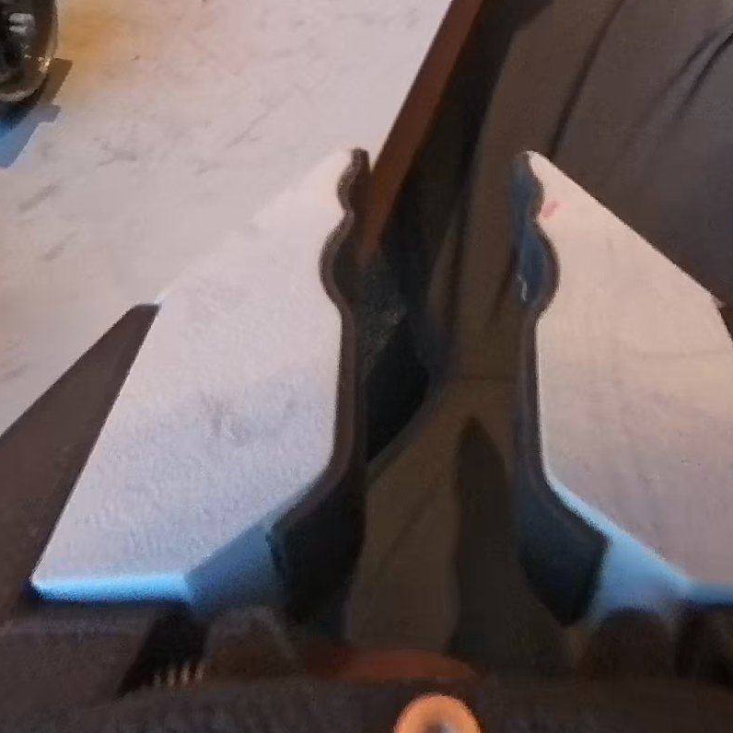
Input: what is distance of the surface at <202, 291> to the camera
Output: around 9.9 centimetres
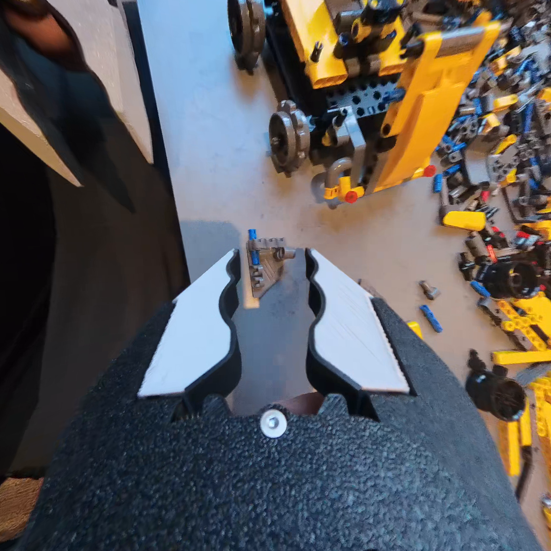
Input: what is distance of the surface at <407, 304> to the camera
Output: around 18.0 centimetres
